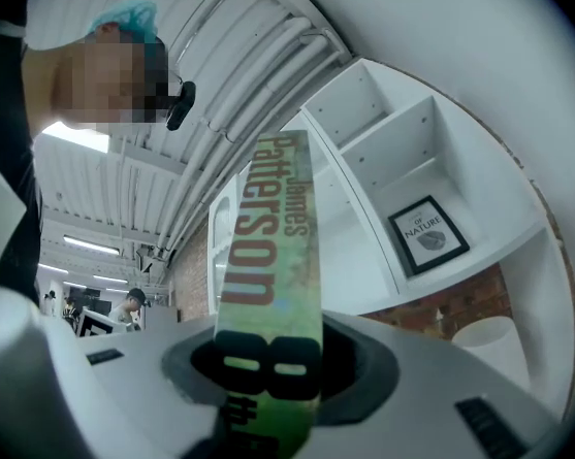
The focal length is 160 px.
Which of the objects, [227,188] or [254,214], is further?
[227,188]

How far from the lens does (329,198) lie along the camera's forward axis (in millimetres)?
469

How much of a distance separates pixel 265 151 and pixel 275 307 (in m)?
0.106

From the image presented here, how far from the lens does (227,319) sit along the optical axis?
0.062m

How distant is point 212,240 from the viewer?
0.706m

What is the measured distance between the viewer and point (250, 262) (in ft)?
0.246

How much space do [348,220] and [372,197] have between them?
113mm

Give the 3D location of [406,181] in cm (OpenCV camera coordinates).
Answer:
(38.1, -15.6, 42.7)

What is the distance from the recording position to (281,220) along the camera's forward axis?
8.8 cm

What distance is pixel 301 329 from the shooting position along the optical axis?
0.064 meters

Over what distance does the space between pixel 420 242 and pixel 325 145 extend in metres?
0.357

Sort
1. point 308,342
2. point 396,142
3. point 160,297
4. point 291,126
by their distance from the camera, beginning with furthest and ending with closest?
point 160,297, point 291,126, point 396,142, point 308,342

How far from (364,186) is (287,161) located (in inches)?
16.49

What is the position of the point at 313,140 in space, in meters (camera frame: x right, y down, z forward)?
(0.110, -0.369, 0.599)

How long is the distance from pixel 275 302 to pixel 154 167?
1.930 meters

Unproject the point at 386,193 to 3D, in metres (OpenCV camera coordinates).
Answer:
(0.327, -0.119, 0.466)

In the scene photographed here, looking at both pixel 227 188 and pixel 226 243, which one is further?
pixel 227 188

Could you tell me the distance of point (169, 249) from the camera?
2.218 meters

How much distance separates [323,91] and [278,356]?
64.8cm

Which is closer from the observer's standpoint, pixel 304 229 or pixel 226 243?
pixel 304 229

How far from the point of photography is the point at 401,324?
1.302 feet

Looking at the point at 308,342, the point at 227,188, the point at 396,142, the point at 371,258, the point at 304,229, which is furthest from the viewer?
the point at 227,188

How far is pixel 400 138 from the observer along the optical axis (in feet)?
0.982
